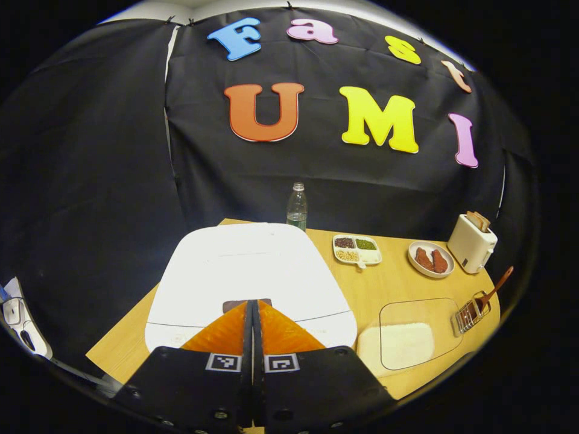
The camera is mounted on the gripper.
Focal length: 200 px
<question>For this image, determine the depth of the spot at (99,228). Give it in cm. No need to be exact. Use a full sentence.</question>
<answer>Seen from the camera, the spot at (99,228) lies at a depth of 44 cm.</answer>
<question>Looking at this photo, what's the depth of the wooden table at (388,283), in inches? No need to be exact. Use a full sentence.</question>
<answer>The wooden table at (388,283) appears at a camera distance of 18 in.</answer>
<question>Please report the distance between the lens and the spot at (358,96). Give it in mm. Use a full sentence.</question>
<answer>Looking through the camera, the spot at (358,96) is about 579 mm away.</answer>
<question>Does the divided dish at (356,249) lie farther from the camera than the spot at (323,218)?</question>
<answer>No.</answer>
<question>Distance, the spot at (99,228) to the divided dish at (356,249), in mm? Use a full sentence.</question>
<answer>The actual distance between the spot at (99,228) and the divided dish at (356,249) is close to 911 mm.</answer>
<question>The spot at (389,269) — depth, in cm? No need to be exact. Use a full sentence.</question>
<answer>The distance between the lens and the spot at (389,269) is 51 cm.</answer>
